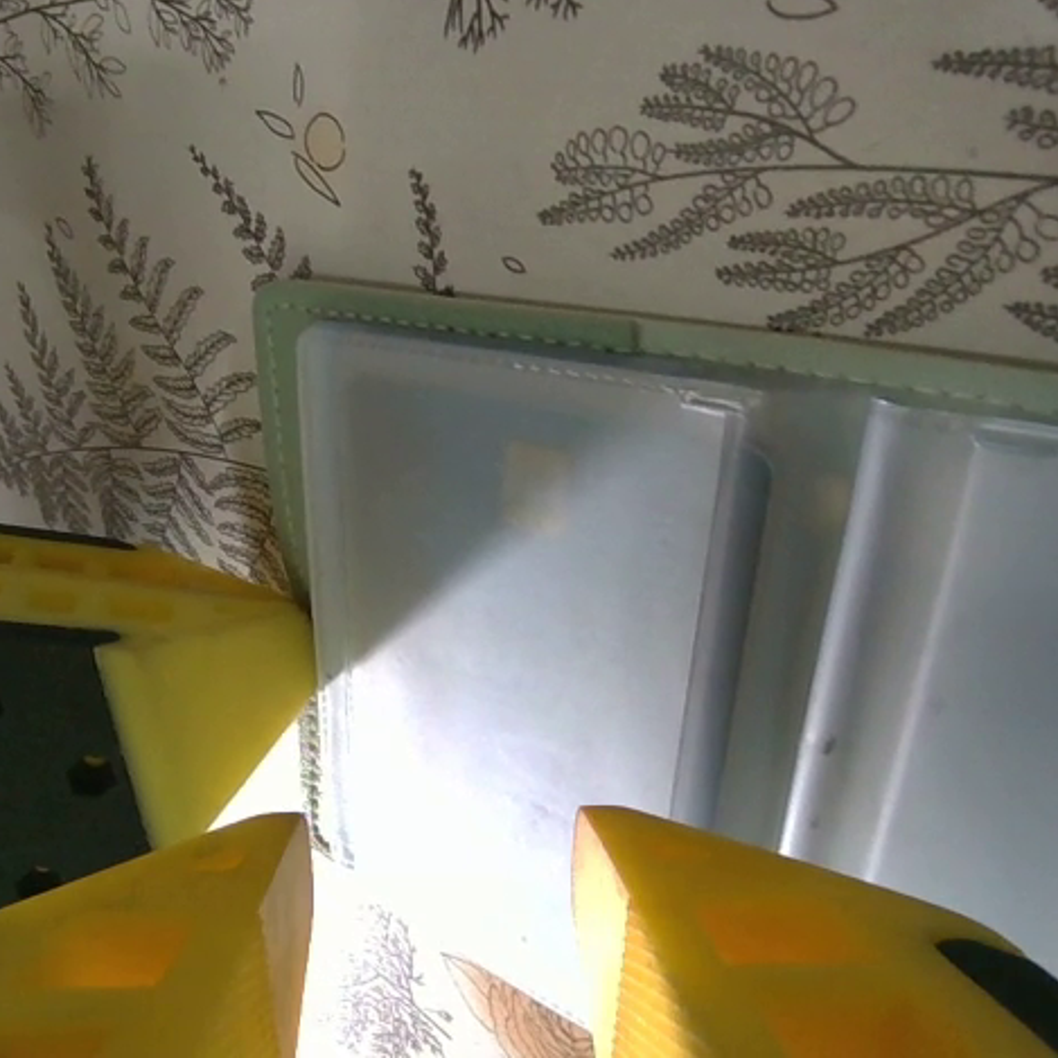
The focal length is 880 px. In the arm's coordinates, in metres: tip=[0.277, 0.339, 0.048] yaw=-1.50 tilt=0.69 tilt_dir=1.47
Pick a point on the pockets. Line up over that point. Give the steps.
Pockets: pixel (562, 560)
Spot straight below the gripper: (600, 713)
Offset right in the picture ≈ -0.006 m
Offset up in the picture ≈ 0.022 m
Picture right, in the arm's axes = (cos(yaw), sin(yaw)) = (cos(-1.50), sin(-1.50)) = (0.071, -0.997)
Picture up, in the arm's axes = (-sin(yaw), cos(yaw)) = (0.997, 0.071)
Move = offset right · picture right + offset up · picture up = -0.006 · (0.071, -0.997) + 0.022 · (0.997, 0.071) = (0.022, 0.008) m
New position = tip + move = (0.277, 0.339) + (0.022, 0.008) = (0.299, 0.347) m
Length of the move = √(0.022² + 0.008²) = 0.023 m
Lined up before the move (within 0.02 m)? 0.023 ≥ 0.02, so no
